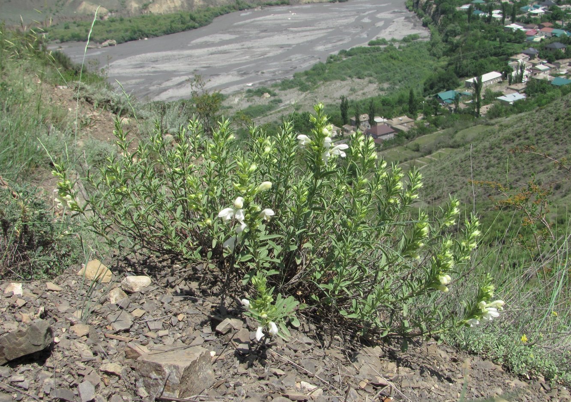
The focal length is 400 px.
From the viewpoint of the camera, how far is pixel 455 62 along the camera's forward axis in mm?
58219

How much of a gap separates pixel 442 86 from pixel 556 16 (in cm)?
4451

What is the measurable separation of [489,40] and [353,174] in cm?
7846

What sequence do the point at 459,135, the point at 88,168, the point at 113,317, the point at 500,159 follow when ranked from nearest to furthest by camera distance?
1. the point at 113,317
2. the point at 88,168
3. the point at 500,159
4. the point at 459,135

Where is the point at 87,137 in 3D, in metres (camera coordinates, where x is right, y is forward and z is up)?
(-2.73, 5.57, 0.88)

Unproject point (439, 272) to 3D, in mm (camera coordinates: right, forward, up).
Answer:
(792, 2080, -366)

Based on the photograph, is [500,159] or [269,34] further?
[269,34]

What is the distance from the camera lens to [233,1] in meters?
73.8

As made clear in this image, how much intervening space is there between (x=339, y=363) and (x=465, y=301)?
115 centimetres

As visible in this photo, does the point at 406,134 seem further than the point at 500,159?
Yes

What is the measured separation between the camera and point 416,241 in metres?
2.16

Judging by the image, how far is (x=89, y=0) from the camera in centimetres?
2133

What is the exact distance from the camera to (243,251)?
233 cm

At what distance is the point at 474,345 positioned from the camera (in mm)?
2709

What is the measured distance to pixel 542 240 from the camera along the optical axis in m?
5.33

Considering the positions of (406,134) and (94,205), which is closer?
(94,205)

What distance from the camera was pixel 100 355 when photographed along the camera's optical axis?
202 cm

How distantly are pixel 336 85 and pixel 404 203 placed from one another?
45160 mm

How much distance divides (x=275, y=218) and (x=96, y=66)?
31.5 ft

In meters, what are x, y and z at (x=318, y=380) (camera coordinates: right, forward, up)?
(0.17, 2.11, -0.94)

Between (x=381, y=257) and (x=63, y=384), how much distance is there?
1.82m

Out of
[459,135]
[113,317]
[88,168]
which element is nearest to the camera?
[113,317]

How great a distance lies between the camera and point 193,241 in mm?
2873
